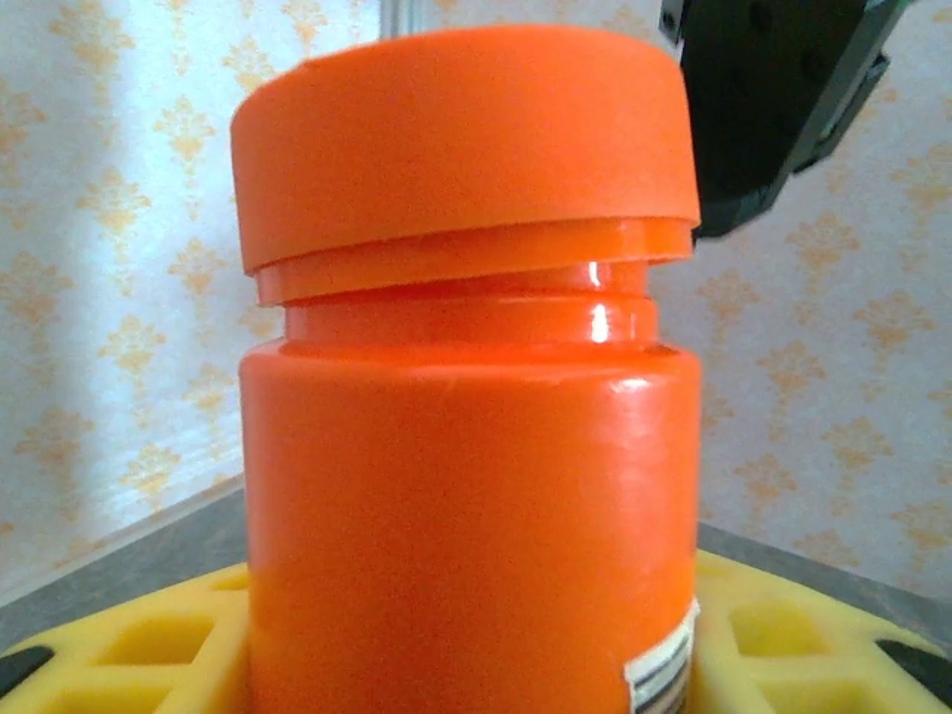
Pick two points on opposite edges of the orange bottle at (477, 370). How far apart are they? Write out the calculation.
Real span ≈ 4.5 cm
Endpoints: (241, 370), (698, 370)
Apparent span = 698 - 241 = 457 px
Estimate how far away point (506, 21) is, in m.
0.65
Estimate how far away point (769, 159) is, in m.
0.14
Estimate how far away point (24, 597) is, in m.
0.44
